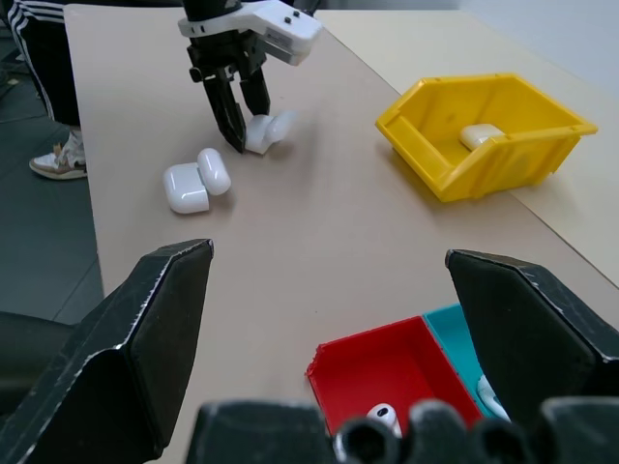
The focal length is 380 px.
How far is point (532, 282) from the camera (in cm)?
7.0
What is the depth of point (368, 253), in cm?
30.7
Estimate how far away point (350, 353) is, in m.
0.233
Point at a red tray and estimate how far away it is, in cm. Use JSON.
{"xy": [394, 364], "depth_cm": 24.0}
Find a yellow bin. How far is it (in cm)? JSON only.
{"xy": [482, 168], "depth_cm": 34.5}
